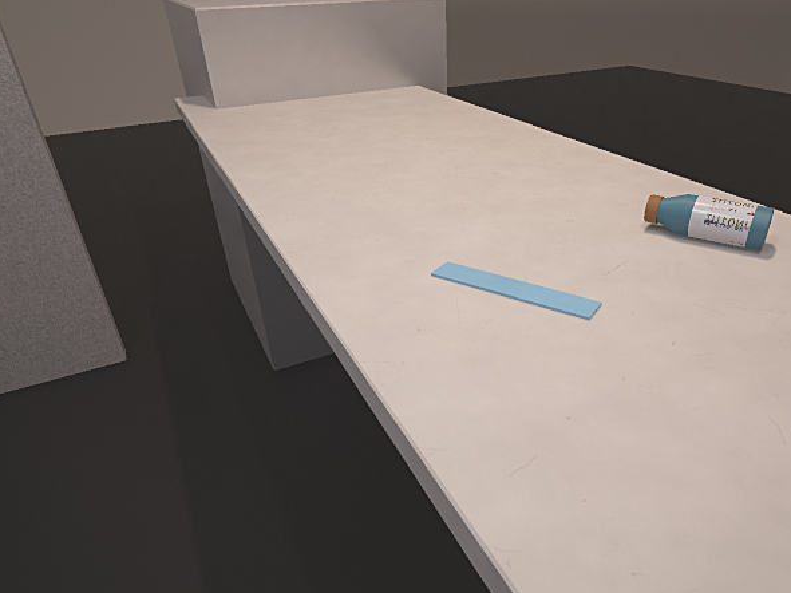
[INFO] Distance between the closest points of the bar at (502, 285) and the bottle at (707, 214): 0.175m
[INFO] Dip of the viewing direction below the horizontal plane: 29 degrees
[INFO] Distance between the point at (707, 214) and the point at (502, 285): 0.238m
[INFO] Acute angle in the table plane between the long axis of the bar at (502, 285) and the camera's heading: 51 degrees
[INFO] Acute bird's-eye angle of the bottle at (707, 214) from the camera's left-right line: 38 degrees
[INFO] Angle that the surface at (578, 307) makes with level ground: 2 degrees
